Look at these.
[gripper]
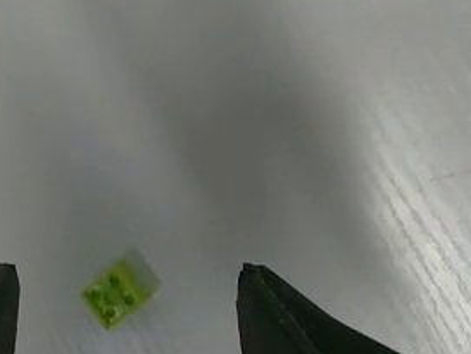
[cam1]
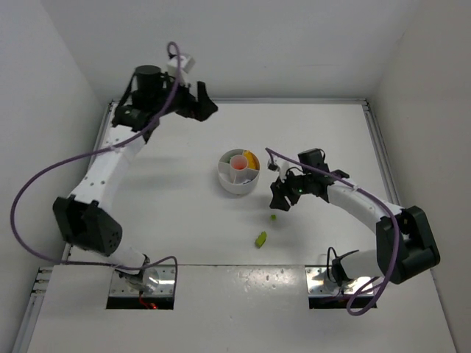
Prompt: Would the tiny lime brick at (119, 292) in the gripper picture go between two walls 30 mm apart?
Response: Yes

